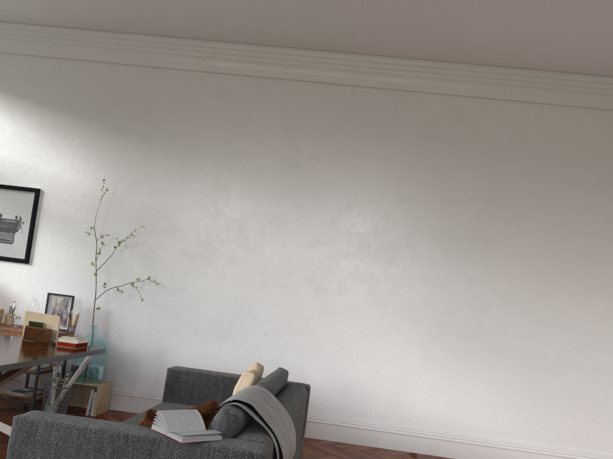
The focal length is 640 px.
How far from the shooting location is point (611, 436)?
6.08m

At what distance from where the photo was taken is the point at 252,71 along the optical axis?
6820 mm

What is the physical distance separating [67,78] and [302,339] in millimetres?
3805

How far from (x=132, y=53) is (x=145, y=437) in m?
5.04

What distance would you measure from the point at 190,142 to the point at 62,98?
4.95 ft

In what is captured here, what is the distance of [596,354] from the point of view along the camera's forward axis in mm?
6184

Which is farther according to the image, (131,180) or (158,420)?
(131,180)

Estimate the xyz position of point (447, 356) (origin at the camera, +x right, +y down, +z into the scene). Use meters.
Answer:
(1.41, 1.28, 6.31)

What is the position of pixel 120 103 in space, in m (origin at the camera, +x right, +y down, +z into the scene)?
(-2.00, -1.36, 6.93)

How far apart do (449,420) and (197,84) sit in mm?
4362

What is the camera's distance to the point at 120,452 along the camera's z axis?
296 cm

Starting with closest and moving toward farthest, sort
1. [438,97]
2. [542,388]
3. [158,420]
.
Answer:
[158,420], [542,388], [438,97]

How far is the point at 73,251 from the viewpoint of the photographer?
6.77 m

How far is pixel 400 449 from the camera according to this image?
622 centimetres

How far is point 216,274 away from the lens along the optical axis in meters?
6.61

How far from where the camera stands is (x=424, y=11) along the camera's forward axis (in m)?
5.64

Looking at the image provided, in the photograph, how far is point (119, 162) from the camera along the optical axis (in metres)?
6.85

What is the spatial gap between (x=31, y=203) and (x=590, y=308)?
5.89 m

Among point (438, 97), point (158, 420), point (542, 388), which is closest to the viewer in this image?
point (158, 420)

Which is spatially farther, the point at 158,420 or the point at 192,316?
the point at 192,316

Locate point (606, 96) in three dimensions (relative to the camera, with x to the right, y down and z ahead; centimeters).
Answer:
(303, -134, 645)

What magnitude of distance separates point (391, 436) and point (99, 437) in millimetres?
3896
